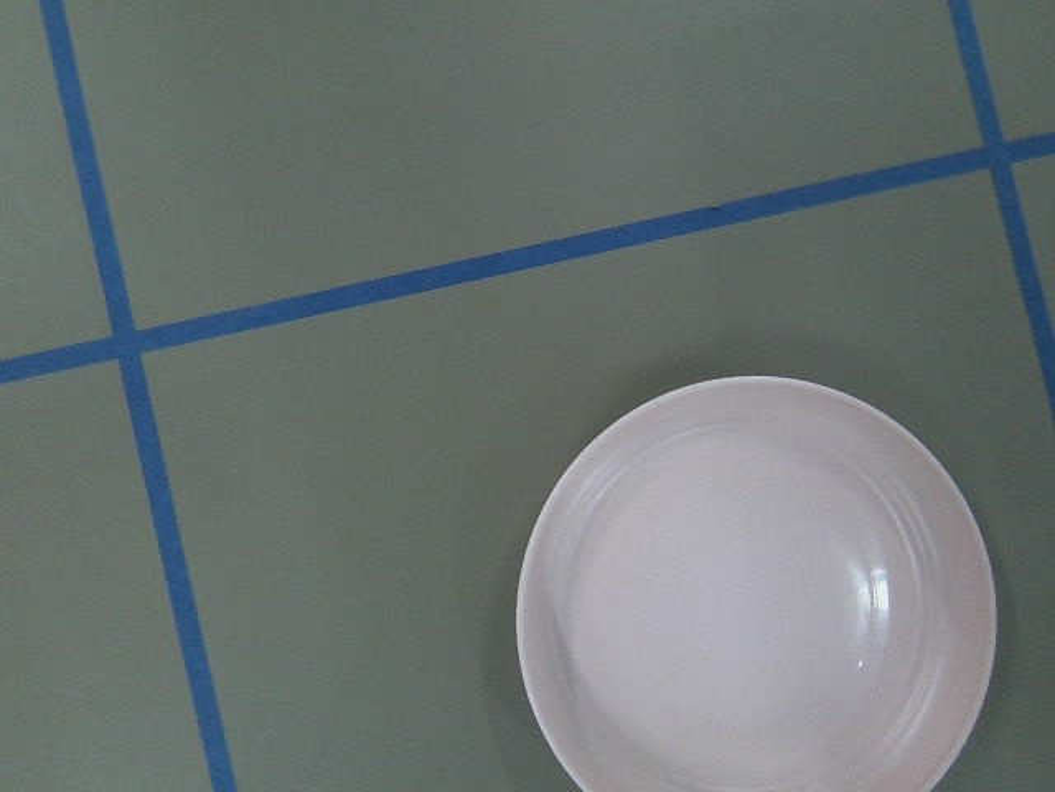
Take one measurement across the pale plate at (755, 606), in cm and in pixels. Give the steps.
Actual size ≈ 20.7 cm
Edges: (520, 584), (993, 584)
Size in pixels = 993 - 520 = 473 px
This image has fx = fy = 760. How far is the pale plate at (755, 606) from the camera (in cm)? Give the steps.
Depth = focal length · actual size / size in pixels = 760 · 20.7 / 473 = 33.3 cm
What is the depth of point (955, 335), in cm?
35.0
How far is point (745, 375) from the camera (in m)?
0.348
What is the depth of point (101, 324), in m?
0.339
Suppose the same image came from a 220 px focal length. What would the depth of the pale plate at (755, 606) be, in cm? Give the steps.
Depth = focal length · actual size / size in pixels = 220 · 20.7 / 473 = 9.6 cm
